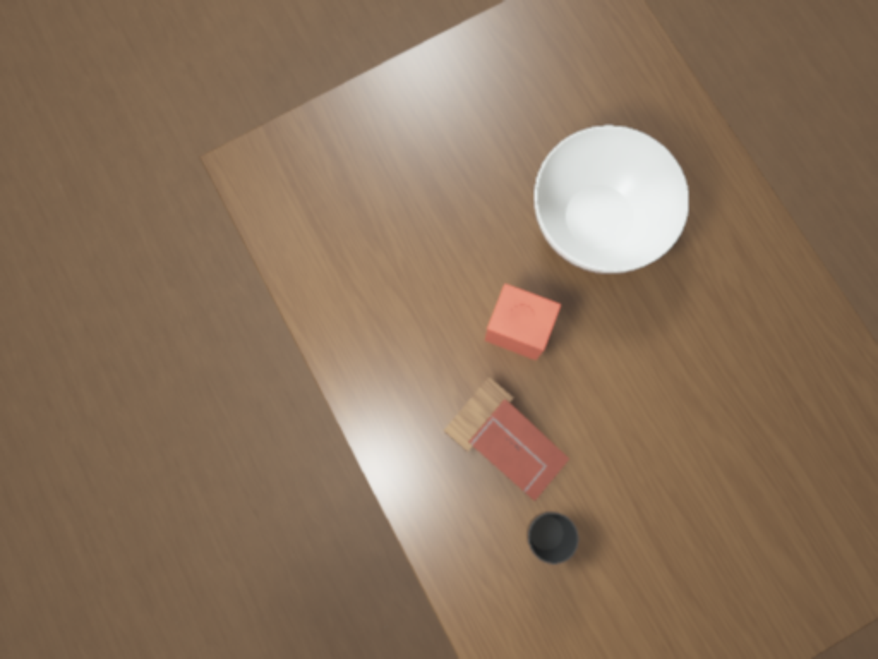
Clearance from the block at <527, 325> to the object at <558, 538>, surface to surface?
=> 17.8 centimeters
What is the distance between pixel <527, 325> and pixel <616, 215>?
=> 21.1 centimeters
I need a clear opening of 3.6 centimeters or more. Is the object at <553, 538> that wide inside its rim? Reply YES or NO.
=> YES
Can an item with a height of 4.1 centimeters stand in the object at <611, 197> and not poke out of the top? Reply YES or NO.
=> YES
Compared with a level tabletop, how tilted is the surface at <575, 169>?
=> 45 deg
